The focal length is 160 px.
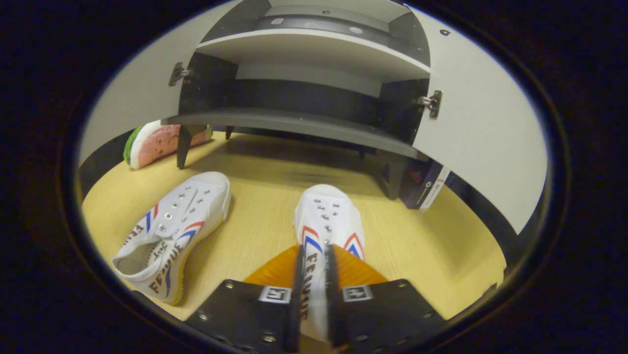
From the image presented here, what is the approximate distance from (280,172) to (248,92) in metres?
0.319

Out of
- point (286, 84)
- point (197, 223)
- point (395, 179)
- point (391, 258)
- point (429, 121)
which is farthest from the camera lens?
point (286, 84)

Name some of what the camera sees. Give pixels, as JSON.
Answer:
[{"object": "shoe cabinet", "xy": [304, 122]}]

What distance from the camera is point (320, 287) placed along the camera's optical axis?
0.085 metres

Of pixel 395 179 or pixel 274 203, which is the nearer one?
pixel 274 203

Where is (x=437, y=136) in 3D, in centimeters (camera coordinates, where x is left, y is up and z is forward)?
(-20.9, 8.7, 19.8)

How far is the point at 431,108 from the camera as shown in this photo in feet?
0.659

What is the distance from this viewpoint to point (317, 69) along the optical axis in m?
0.349

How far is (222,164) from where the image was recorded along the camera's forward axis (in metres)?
0.306

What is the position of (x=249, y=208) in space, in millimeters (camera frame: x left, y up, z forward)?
(101, -48, 222)

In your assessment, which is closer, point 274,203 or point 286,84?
point 274,203

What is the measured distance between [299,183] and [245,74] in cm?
41.8

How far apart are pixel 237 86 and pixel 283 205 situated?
435mm

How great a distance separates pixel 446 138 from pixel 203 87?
479mm

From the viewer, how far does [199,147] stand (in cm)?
35.4

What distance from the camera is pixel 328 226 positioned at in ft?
0.538

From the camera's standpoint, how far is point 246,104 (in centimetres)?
39.6

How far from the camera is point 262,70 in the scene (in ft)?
1.109
